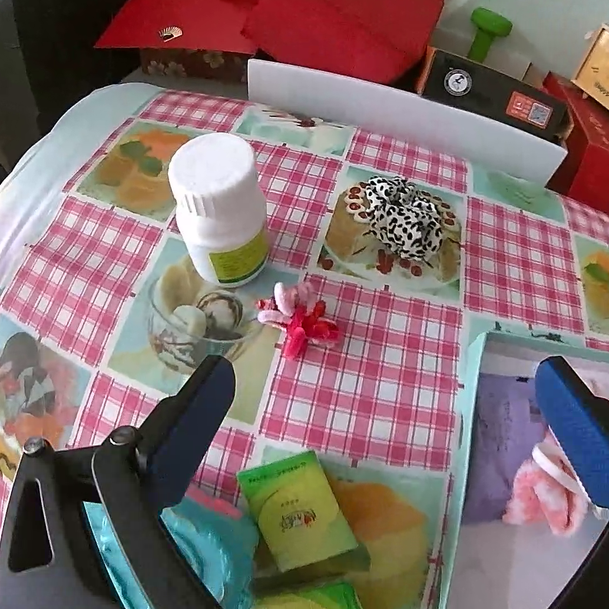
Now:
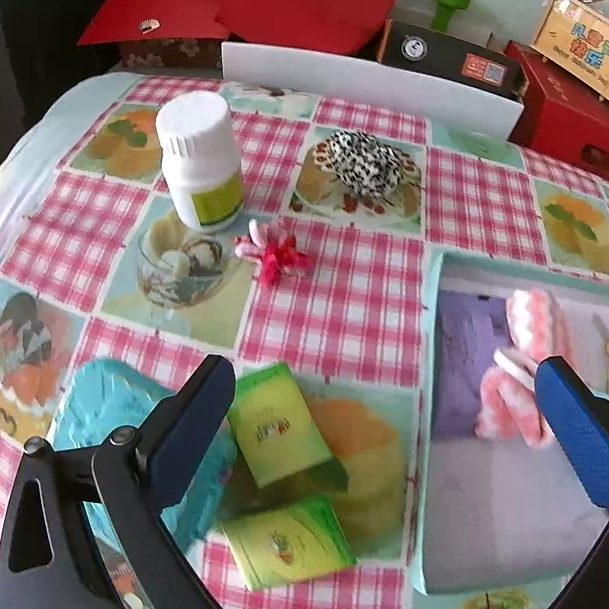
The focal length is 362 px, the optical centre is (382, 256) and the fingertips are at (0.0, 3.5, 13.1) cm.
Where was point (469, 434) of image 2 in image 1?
[497, 521]
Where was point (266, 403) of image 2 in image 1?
[291, 493]
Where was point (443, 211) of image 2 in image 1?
[483, 274]
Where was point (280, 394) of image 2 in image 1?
[307, 485]
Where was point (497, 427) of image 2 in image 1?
[526, 517]
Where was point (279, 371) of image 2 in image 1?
[306, 461]
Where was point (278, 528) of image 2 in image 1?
out of view
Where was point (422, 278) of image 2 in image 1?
[459, 353]
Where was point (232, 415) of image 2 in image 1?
[253, 498]
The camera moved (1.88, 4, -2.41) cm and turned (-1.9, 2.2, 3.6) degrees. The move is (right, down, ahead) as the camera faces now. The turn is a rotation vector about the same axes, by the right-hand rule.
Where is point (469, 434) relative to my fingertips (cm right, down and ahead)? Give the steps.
In image 1: (497, 521)
Lens distortion: too large to triangulate
Estimated depth ~ 20.6 cm
Right of the camera ~ 5.5 cm
Down from the camera ~ 11.3 cm
Offset = (right, down, depth) - fingertips = (5.5, 11.3, 20.6) - (0.0, 3.5, 13.1) = (5.5, 7.8, 7.5) cm
Between the fingers? no
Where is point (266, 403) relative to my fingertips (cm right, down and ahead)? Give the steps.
In image 1: (291, 493)
Lens distortion: too large to triangulate
Estimated depth ~ 18.1 cm
Right of the camera ~ -6.4 cm
Down from the camera ~ 8.1 cm
Offset = (right, down, depth) - fingertips = (-6.4, 8.1, 18.1) - (0.0, 3.5, 13.1) = (-6.4, 4.6, 5.0) cm
Between the fingers? no
